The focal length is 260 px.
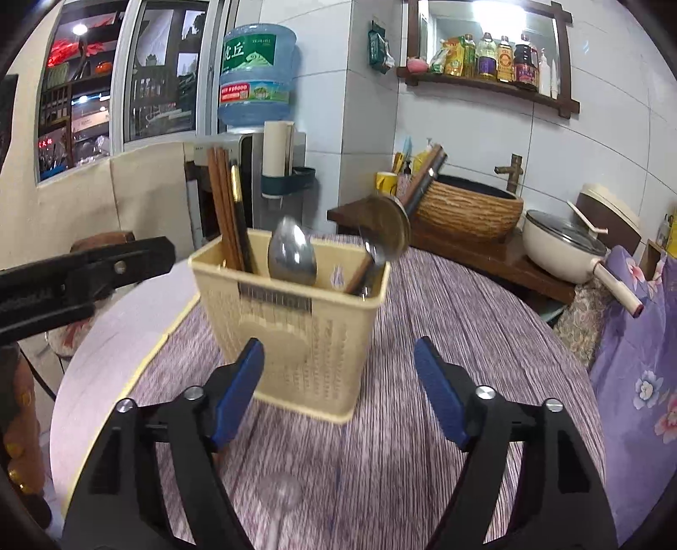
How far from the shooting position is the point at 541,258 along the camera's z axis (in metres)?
0.524

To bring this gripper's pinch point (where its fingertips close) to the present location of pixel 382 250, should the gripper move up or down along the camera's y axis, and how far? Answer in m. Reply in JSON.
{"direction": "up", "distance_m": 0.052}

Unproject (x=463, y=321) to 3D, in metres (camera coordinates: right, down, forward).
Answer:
(0.195, 0.075, 0.372)

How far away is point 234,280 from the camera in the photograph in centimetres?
16.3

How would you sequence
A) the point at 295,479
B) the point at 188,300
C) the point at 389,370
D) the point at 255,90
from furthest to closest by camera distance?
the point at 255,90 → the point at 188,300 → the point at 389,370 → the point at 295,479

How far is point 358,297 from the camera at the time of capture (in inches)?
7.82

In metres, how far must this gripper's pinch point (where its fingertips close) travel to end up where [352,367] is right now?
0.059

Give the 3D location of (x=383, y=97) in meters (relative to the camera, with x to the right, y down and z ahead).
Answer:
(0.176, -0.703, 0.861)

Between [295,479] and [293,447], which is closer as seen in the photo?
[295,479]

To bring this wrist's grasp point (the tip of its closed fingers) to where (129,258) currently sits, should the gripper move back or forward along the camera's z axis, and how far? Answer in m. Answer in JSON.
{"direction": "back", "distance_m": 0.047}

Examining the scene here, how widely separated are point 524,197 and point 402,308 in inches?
33.45

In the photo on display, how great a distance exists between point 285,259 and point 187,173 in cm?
93.7

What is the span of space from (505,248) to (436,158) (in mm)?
630

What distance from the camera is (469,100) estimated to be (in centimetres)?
78.4

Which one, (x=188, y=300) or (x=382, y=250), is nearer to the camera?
(x=382, y=250)

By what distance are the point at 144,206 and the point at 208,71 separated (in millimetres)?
599

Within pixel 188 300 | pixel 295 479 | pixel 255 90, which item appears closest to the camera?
pixel 295 479

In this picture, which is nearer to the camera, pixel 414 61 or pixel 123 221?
pixel 123 221

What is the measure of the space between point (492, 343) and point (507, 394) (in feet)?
0.318

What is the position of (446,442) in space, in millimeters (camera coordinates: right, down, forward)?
(106, 168, 203)

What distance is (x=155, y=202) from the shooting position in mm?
761

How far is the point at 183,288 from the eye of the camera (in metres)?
0.395

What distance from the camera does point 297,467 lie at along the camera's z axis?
0.181 metres

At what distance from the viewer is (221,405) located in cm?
6.4

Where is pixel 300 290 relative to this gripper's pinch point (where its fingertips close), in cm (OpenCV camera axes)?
(-2.4, -2.7, 2.3)

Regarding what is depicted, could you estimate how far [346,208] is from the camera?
2.866 feet

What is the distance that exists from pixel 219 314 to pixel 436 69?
3.570 ft
